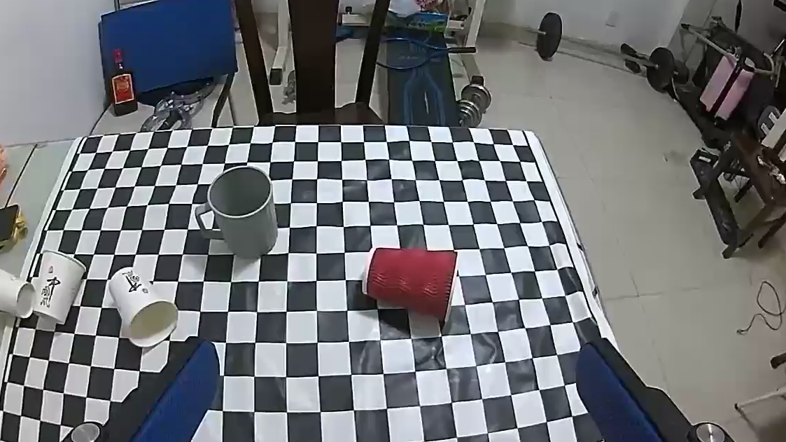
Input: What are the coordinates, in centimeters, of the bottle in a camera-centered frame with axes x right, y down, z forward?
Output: (-84.2, -35.9, 111.1)
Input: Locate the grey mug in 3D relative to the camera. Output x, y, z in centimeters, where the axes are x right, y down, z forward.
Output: (-20.1, -3.2, 54.7)
